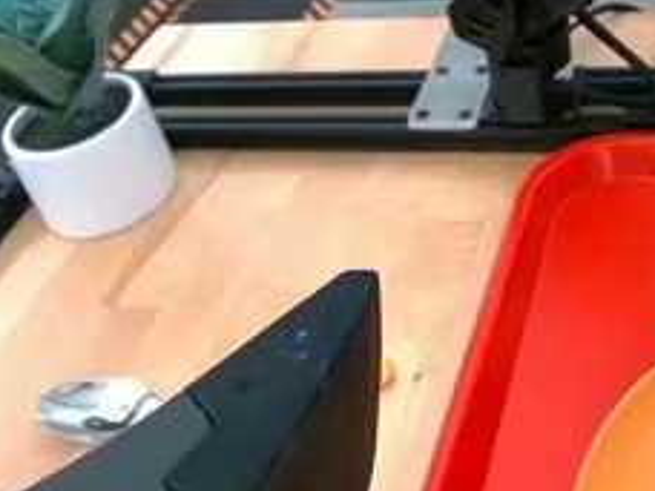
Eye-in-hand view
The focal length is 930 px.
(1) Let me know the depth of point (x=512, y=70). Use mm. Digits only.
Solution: 582
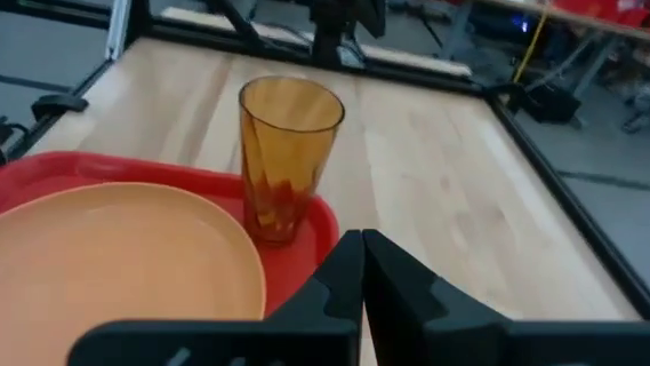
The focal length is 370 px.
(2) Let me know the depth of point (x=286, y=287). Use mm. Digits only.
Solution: 349
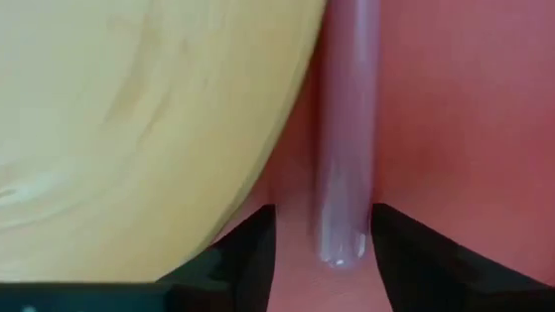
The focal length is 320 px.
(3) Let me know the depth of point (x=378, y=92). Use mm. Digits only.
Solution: 96
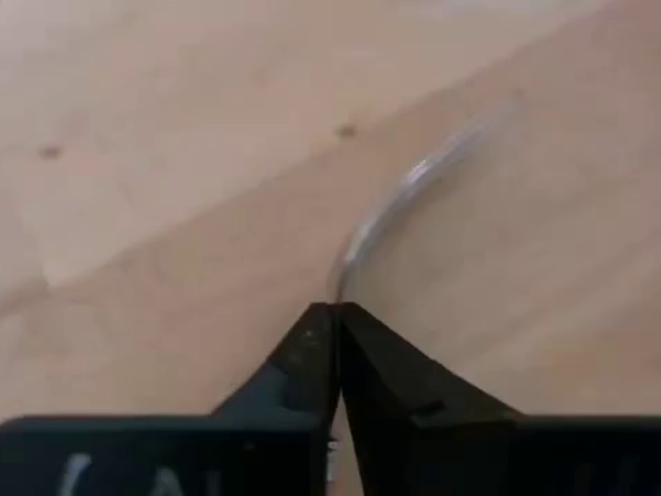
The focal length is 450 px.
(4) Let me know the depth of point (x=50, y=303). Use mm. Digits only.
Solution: 112
